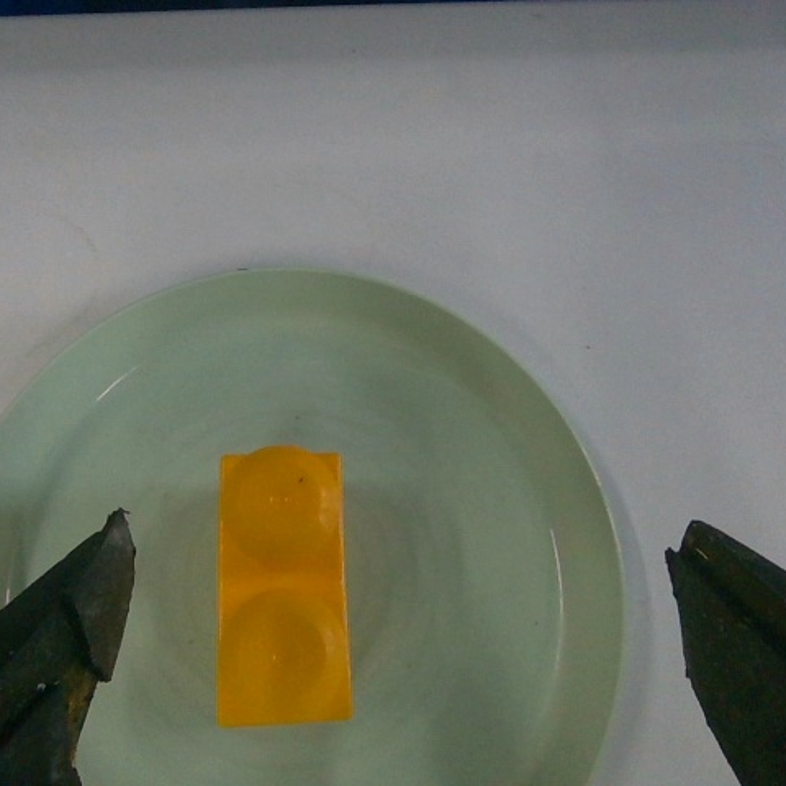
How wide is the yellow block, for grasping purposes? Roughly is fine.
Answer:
Around 28 mm.
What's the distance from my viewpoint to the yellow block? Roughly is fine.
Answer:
Around 137 mm.
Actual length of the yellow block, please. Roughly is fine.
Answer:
Around 57 mm.
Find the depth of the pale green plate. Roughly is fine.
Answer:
Around 200 mm.
